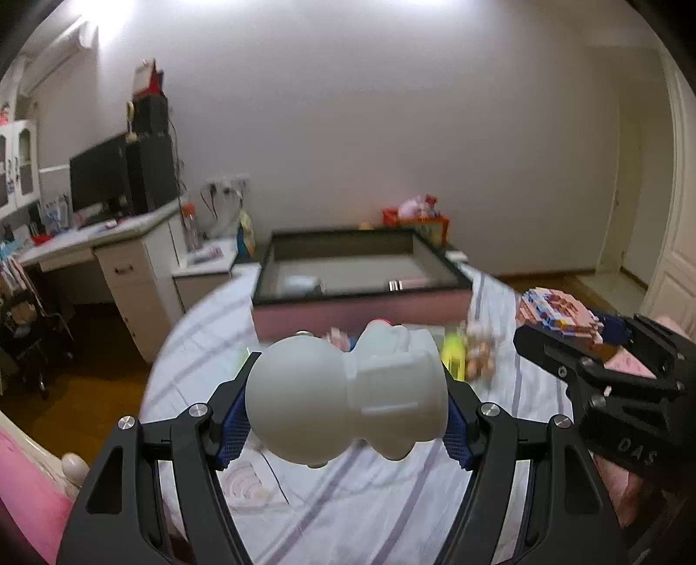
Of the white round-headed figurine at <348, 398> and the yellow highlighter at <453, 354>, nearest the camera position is the white round-headed figurine.
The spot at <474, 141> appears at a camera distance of 1.311 metres.
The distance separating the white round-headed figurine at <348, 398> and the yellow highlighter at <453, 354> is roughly 0.216 metres.
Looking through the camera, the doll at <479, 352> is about 0.245 metres away.
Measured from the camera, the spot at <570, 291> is 1.712 metres away.
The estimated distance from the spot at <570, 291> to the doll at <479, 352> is 2.379 metres.
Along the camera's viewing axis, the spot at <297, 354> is 0.080 metres out.
